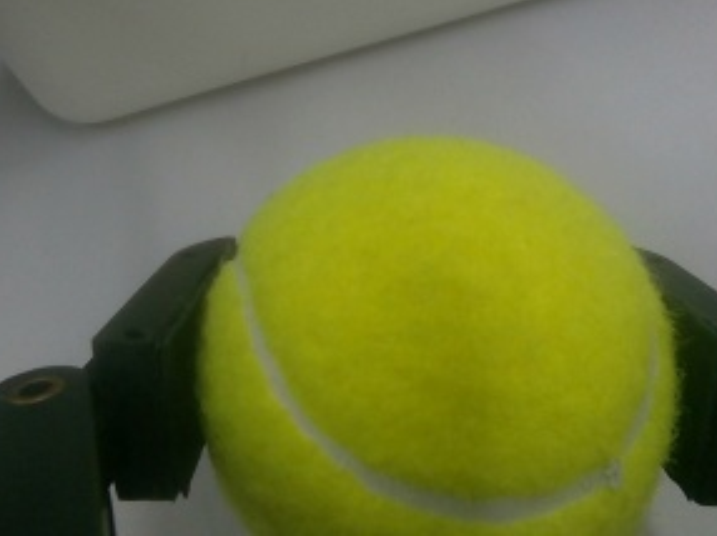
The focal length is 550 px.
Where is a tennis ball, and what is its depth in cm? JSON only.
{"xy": [434, 371], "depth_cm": 6.3}
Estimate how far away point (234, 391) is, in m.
0.07
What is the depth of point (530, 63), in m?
0.18
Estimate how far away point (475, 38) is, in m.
0.19
